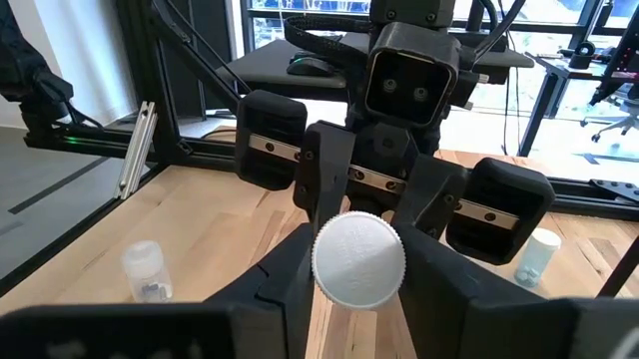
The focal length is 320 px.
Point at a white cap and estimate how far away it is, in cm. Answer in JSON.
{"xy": [359, 259], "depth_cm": 8.9}
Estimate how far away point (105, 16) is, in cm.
262.1
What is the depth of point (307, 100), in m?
0.855
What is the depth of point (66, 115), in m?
0.588
